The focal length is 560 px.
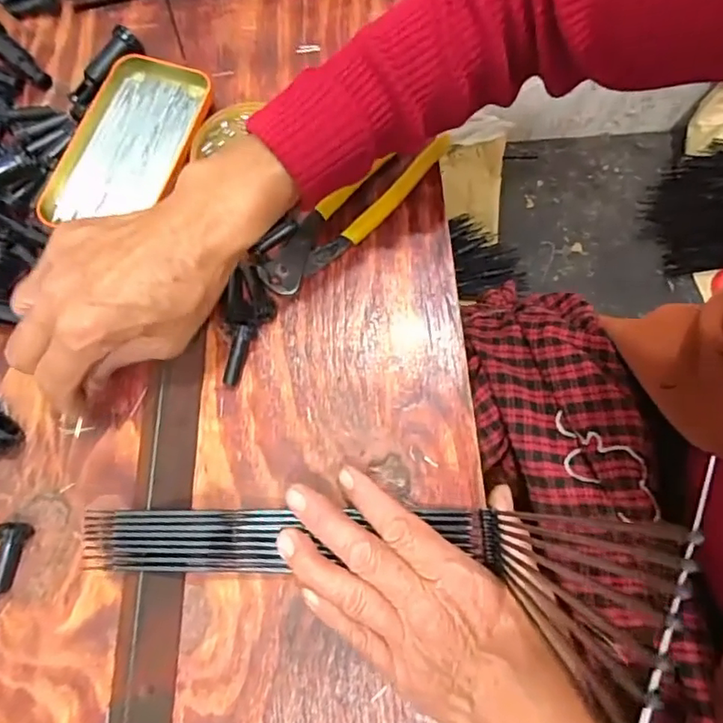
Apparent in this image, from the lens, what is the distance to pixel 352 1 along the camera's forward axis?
0.428 metres

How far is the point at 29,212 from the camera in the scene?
37.5 cm

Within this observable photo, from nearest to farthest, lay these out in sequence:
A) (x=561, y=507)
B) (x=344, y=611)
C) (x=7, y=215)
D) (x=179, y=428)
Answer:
(x=344, y=611)
(x=179, y=428)
(x=7, y=215)
(x=561, y=507)

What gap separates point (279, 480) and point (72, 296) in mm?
155

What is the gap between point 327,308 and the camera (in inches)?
14.34

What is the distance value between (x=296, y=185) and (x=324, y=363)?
0.119m

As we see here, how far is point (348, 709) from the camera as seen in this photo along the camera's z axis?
0.311 meters

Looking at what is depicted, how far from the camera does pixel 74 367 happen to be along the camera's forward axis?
0.287 metres

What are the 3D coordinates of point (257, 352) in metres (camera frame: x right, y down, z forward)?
(-0.067, -0.006, 0.358)

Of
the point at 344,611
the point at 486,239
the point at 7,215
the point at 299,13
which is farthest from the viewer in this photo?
the point at 486,239

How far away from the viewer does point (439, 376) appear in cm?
35.5

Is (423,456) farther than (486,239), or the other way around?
(486,239)

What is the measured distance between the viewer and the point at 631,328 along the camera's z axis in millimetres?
532

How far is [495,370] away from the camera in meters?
0.542

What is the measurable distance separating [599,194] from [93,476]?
120.1 cm

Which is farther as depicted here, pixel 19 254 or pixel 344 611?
pixel 19 254

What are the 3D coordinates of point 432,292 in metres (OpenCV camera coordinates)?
(0.047, -0.047, 0.371)

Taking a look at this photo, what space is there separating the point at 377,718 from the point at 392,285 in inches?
9.96

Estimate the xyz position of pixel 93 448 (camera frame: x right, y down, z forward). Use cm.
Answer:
(-16.6, 5.3, 34.4)

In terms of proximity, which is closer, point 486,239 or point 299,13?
point 299,13

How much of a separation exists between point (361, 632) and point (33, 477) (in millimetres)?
217

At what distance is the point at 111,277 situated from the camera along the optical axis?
273mm

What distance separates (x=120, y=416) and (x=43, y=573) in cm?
9.8
